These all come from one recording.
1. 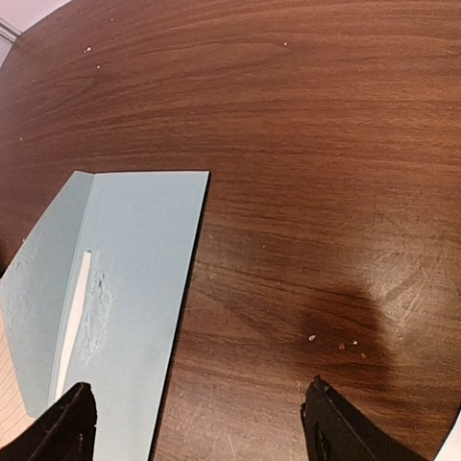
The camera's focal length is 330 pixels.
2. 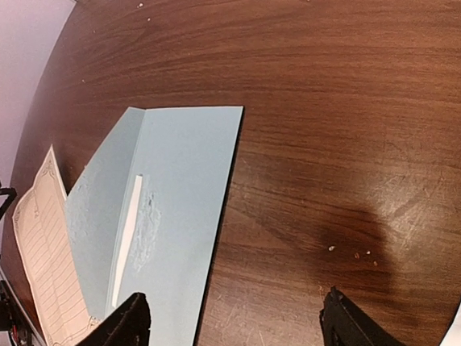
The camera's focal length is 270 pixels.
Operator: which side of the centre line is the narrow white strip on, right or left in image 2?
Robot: left
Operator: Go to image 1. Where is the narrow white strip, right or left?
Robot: left
